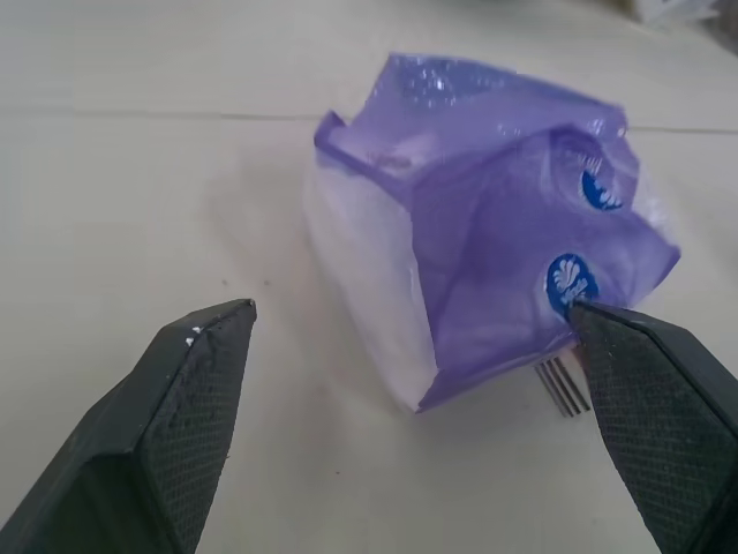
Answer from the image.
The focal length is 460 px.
**Question:** Compare the spot at 227,203 with the spot at 220,371: which one is closer to the camera? Return JSON.
**Answer:** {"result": "spot at 220,371"}

**Question:** Could you estimate how far the spot at 541,180 is from the camera? (Unit: centimetres) A rough figure will do. Return JSON.
**Answer:** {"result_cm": 13}

**Question:** Need depth of the spot at 679,423 from the camera. (Unit: centimetres) A rough figure will do. Return JSON.
**Answer:** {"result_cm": 7}

**Question:** Depth estimate for the spot at 354,130, please. (Unit: centimetres) A rough figure will do. Return JSON.
**Answer:** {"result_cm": 14}

**Question:** please estimate depth for the spot at 205,419
(Unit: centimetres) A rough figure will do. Return JSON.
**Answer:** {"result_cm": 7}

**Question:** Could you tell me how far apart the spot at 354,130 and the spot at 220,371 really are? (Unit: centimetres) A rough figure will do. Return JSON.
**Answer:** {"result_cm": 9}

**Question:** Depth to the spot at 691,441, please. (Unit: centimetres) A rough figure will do. Return JSON.
**Answer:** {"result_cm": 6}

